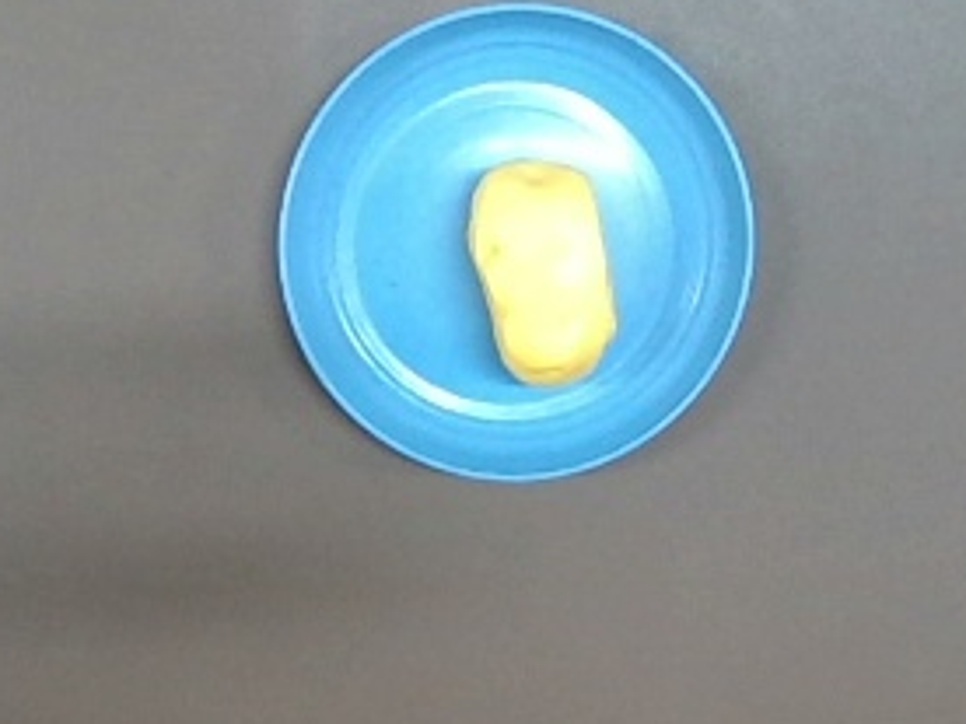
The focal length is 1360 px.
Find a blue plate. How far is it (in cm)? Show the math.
Pixel: (491, 85)
Opposite edges: (348, 410), (684, 74)
Span in pixels = sqrt((684 - 348)^2 + (410 - 74)^2) = 475 px
Physical span: about 19.8 cm
Distance from the camera = focal length * physical span / span in pixels = 1360 * 19.8 / 475 = 56.7 cm
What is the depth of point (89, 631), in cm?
63.5
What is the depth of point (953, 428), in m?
0.593
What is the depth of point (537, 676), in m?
0.629
